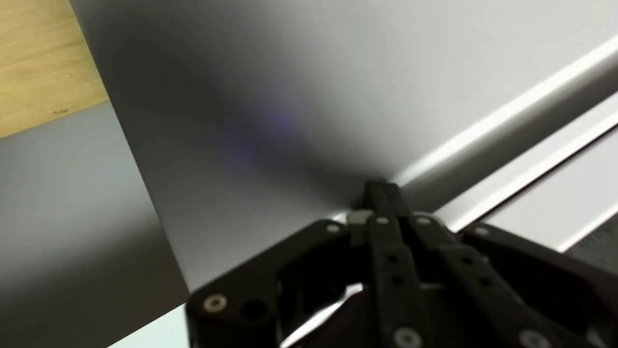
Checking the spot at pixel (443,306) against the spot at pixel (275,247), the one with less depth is the spot at pixel (443,306).
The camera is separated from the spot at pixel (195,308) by 88 millimetres.
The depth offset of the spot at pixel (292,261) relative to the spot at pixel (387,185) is -62 millimetres.
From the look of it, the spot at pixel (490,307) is 78 millimetres from the camera.
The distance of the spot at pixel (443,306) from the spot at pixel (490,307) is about 14 millimetres.
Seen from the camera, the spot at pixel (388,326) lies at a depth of 72 millimetres.
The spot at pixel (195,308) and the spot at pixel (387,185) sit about 106 millimetres from each other.
